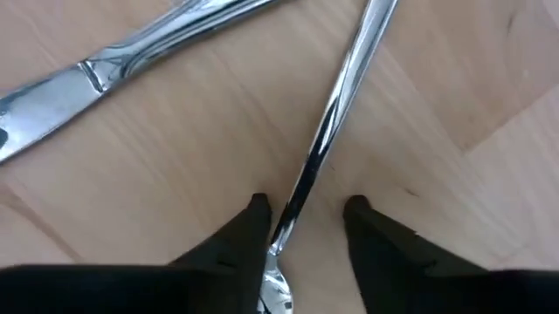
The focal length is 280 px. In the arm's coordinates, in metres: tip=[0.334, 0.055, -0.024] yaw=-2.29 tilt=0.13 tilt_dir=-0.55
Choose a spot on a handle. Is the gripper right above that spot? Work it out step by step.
Handle: pixel (292, 215)
Where the gripper would land: (308, 206)
Offset right in the image ≈ -0.006 m
Offset up in the image ≈ 0.004 m
Image right, in the arm's axes = (cos(yaw), sin(yaw)) = (cos(-2.29), sin(-2.29)) = (-0.659, -0.752)
Image up, in the arm's axes = (-sin(yaw), cos(yaw)) = (0.752, -0.659)
Move = offset right · image right + offset up · image up = -0.006 · (-0.659, -0.752) + 0.004 · (0.752, -0.659) = (0.007, 0.002) m
Target = tip + move = (0.334, 0.055) + (0.007, 0.002) = (0.341, 0.057) m
Length of the move = √(0.007² + 0.002²) = 0.007 m
Lined up (within 0.02 m)? 0.007 < 0.02, so yes
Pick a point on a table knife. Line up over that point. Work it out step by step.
Table knife: pixel (87, 74)
Where the gripper would land: (308, 206)
Offset right in the image ≈ -0.067 m
Offset up in the image ≈ 0.049 m
Image right, in the arm's axes = (cos(yaw), sin(yaw)) = (cos(-2.29), sin(-2.29)) = (-0.659, -0.752)
Image up, in the arm's axes = (-sin(yaw), cos(yaw)) = (0.752, -0.659)
Move = offset right · image right + offset up · image up = -0.067 · (-0.659, -0.752) + 0.049 · (0.752, -0.659) = (0.081, 0.018) m
Target = tip + move = (0.334, 0.055) + (0.081, 0.018) = (0.415, 0.073) m
Length of the move = √(0.081² + 0.018²) = 0.083 m
Lined up before moving (within 0.02 m)? 0.083 ≥ 0.02, so no
